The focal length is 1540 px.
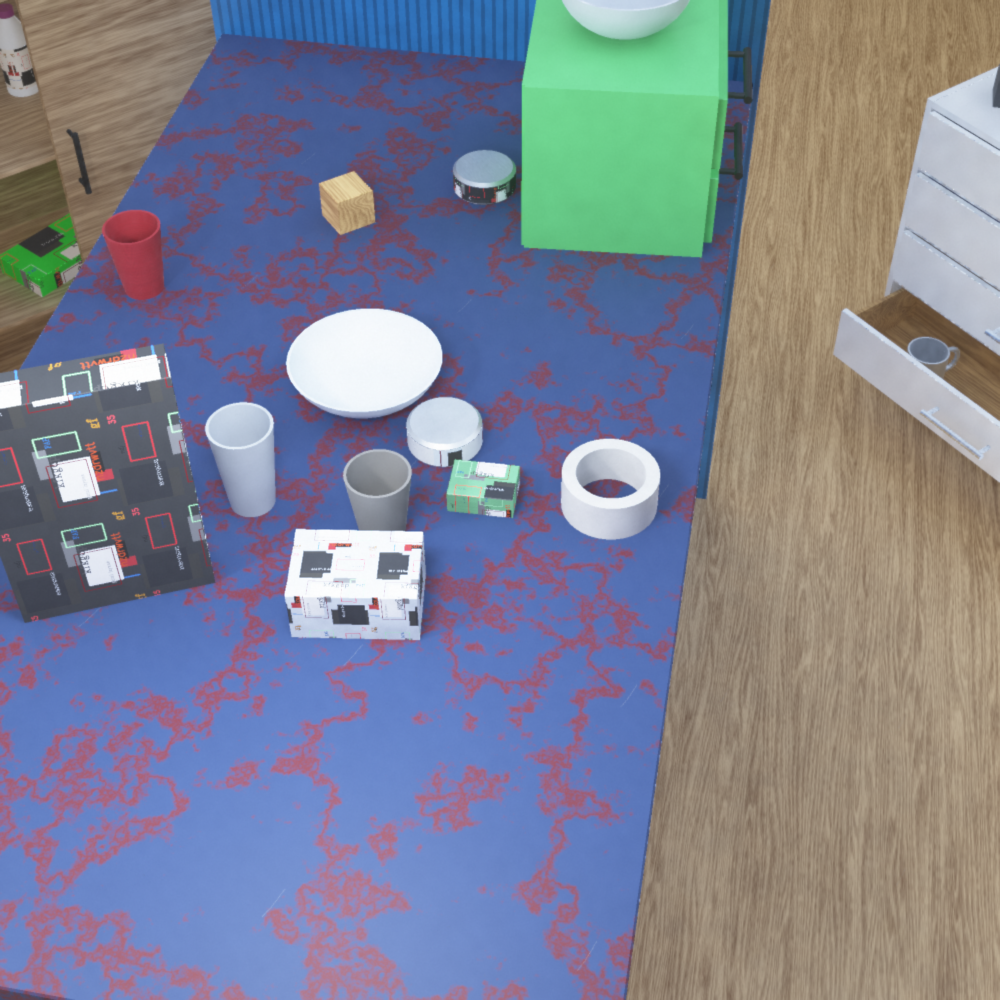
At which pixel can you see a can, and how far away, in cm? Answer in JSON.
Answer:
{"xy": [444, 431], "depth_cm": 171.2}

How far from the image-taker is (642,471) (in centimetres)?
166.5

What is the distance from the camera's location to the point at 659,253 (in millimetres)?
1984

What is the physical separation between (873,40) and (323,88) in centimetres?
226.1

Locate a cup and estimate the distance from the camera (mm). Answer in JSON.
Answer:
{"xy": [136, 252], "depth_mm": 1868}

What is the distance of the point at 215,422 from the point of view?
1.623m

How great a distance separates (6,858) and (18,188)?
1889 millimetres

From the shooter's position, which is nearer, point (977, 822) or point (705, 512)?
point (977, 822)

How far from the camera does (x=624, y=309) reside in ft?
6.269

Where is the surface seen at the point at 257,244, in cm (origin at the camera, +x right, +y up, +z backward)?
(-31.7, 33.3, -200.8)

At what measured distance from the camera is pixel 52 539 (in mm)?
1501

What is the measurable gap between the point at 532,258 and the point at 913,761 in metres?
1.101

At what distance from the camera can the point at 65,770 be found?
4.758ft

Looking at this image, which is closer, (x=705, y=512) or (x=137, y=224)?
(x=137, y=224)

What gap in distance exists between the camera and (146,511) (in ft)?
4.950

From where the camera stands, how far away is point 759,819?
2431 mm

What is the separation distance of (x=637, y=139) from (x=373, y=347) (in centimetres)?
40.8

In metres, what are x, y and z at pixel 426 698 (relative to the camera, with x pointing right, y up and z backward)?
(-0.072, -0.194, -1.504)

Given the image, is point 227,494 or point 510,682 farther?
point 227,494
